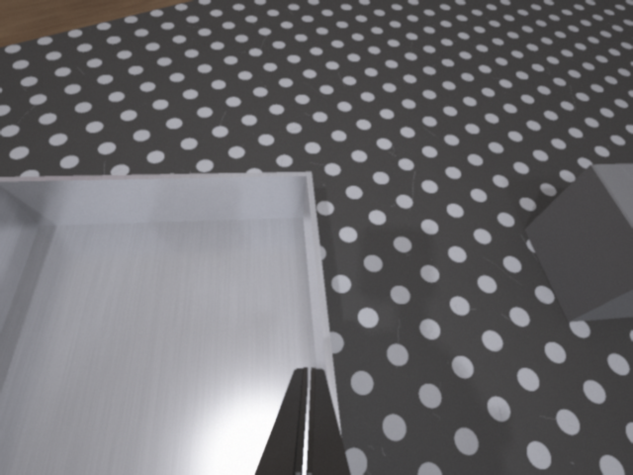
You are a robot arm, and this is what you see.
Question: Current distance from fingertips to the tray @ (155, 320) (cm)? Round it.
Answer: 11 centimeters

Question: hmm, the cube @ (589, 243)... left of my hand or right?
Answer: right

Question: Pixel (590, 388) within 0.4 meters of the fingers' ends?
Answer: yes

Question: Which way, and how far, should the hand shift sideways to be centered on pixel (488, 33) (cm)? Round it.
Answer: 16 centimeters right

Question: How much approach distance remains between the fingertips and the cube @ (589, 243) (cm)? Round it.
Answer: 9 centimeters

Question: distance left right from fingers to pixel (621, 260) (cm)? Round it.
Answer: 14 centimeters right

